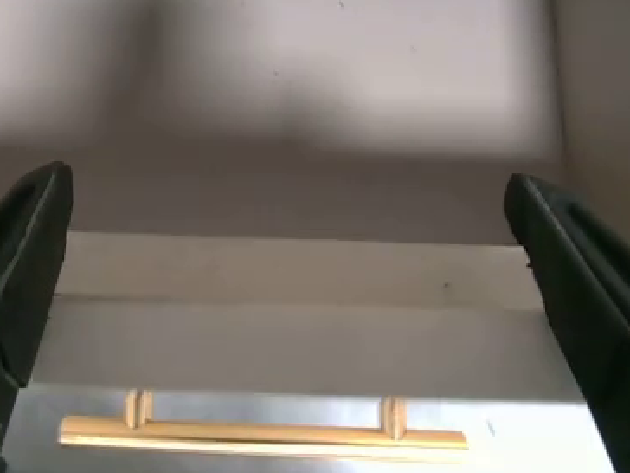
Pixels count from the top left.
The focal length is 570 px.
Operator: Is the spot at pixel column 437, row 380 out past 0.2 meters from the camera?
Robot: no
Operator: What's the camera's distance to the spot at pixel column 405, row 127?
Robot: approximately 0.346 meters
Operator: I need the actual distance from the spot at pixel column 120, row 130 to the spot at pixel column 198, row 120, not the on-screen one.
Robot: approximately 0.048 meters
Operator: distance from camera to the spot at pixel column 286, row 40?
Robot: approximately 0.339 meters
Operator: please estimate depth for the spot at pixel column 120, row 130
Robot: approximately 0.330 meters
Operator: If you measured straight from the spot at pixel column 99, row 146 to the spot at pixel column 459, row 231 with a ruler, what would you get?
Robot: approximately 0.222 meters
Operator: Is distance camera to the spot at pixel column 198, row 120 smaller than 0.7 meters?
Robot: yes
